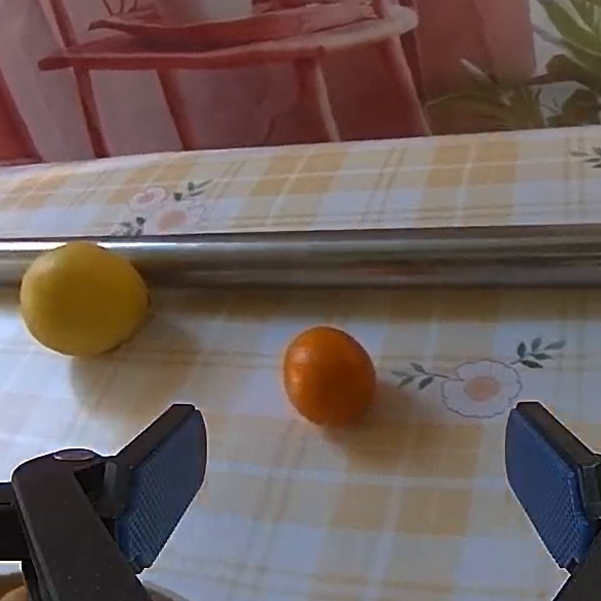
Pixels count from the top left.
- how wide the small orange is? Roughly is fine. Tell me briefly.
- About 4 cm, judging by the image.
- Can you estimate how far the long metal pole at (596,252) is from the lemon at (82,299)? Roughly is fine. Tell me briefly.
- Estimated: 23 cm.
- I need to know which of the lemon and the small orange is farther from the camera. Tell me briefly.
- The lemon is the farther one.
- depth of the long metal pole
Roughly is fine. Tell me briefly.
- That's 31 cm.
